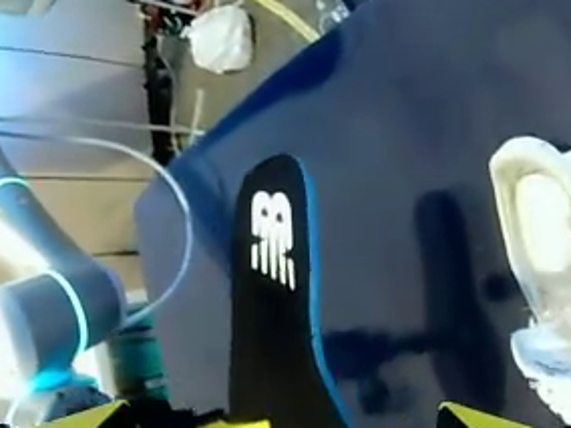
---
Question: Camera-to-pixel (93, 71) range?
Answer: 2297 millimeters

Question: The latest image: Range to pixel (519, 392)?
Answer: 373 millimeters

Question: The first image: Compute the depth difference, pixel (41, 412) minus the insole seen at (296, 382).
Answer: 86 millimeters

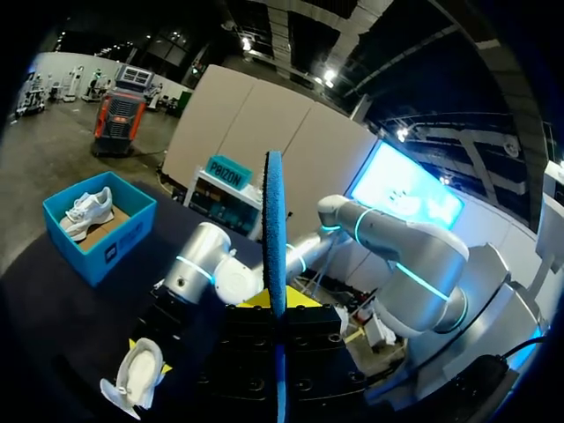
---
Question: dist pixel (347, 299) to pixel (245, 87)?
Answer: 3120 millimeters

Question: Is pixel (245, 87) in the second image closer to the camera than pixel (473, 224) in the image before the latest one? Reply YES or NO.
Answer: NO

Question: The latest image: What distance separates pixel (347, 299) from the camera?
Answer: 2359 millimeters

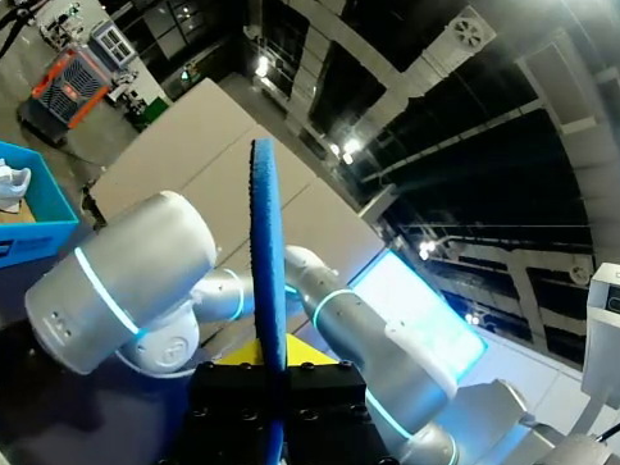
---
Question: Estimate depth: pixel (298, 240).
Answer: 2110 millimeters

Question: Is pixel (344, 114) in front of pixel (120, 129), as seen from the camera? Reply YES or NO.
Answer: NO

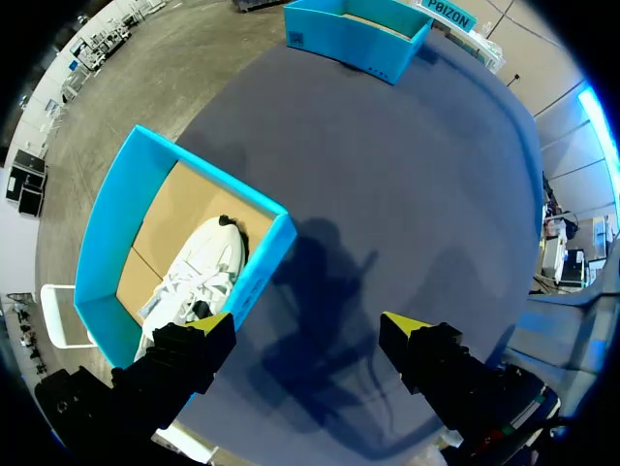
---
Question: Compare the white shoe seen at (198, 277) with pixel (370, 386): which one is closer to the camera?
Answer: The white shoe seen at (198, 277)

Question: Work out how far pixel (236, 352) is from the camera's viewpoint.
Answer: 308 millimeters

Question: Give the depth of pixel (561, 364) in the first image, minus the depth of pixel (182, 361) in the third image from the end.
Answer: -68 millimeters

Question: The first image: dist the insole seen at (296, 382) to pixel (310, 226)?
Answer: 80 millimeters

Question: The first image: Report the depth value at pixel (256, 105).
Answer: 687 millimeters

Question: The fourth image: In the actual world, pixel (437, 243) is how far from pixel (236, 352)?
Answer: 415 millimeters

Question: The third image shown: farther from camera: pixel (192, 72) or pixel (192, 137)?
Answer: Pixel (192, 72)

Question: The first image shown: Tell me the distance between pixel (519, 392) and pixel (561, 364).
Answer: 166 millimeters

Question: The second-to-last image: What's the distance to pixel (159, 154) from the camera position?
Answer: 2206 millimeters

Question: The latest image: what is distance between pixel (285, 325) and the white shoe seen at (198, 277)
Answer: 159 millimeters

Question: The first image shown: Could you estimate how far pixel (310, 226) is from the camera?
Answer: 217 millimeters

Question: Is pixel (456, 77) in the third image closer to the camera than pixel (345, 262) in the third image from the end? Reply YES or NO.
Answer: NO

